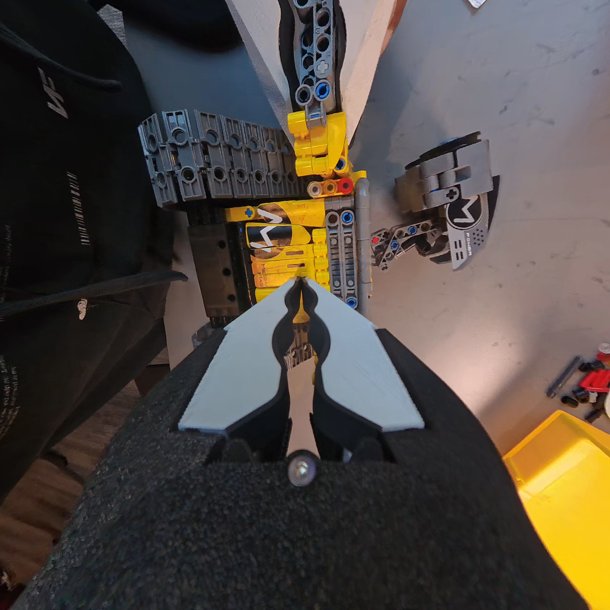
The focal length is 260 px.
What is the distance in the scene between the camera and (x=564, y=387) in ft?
0.74

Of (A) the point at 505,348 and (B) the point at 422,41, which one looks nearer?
(B) the point at 422,41

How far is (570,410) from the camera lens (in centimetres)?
23.1

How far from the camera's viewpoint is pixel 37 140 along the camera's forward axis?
6.30 inches

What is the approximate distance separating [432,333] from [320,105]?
0.687 ft

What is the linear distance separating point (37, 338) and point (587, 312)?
400 millimetres

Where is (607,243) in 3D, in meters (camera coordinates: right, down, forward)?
(0.224, -0.045, 0.189)

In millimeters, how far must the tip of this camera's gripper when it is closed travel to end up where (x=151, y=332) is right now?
247

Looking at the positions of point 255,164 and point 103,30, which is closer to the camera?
point 255,164

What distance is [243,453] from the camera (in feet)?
0.19

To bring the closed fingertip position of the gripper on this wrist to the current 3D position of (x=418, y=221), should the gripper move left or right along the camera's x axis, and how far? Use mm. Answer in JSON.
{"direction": "right", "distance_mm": 76}

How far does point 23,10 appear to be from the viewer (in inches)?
6.07

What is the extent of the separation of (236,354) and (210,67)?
26.5 centimetres

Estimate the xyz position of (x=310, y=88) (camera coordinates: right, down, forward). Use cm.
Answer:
(0.3, -9.5, 11.2)

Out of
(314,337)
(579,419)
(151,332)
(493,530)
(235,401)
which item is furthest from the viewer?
(151,332)

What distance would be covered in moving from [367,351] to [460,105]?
21.1 centimetres

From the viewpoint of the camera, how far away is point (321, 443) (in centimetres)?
27.5

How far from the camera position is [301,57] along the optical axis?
0.11 metres

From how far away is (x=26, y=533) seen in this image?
211.2 centimetres

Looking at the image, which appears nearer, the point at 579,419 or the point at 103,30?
the point at 103,30

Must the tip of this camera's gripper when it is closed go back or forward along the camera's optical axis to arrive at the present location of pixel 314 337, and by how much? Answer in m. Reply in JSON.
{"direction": "back", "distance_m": 0.044}

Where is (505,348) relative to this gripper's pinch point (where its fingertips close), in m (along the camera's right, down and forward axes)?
(0.180, 0.053, 0.077)

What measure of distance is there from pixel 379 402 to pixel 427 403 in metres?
0.01

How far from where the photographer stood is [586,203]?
0.18 meters

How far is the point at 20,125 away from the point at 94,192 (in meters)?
0.05

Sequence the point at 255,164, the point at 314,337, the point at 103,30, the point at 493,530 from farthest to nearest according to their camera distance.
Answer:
1. the point at 103,30
2. the point at 255,164
3. the point at 314,337
4. the point at 493,530

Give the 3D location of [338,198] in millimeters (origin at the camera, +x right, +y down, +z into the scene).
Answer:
(18, -57, 137)
